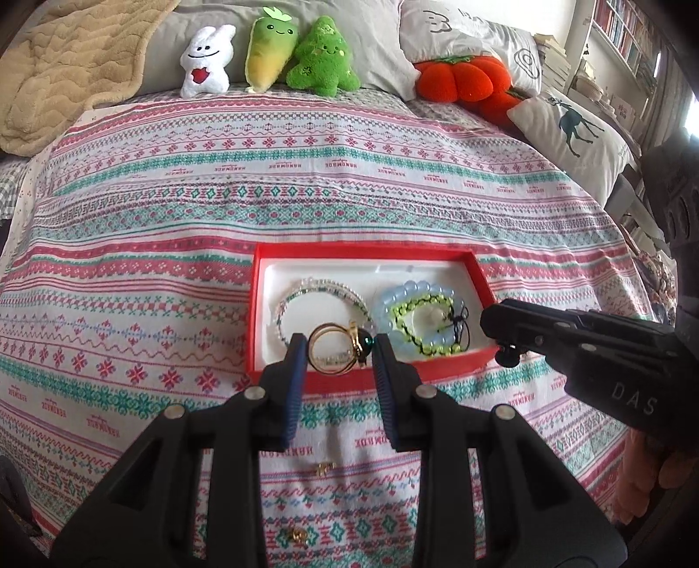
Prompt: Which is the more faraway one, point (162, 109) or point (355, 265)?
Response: point (162, 109)

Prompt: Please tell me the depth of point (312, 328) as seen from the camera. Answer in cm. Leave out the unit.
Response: 17.0

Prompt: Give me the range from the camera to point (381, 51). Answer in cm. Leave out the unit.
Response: 50.0

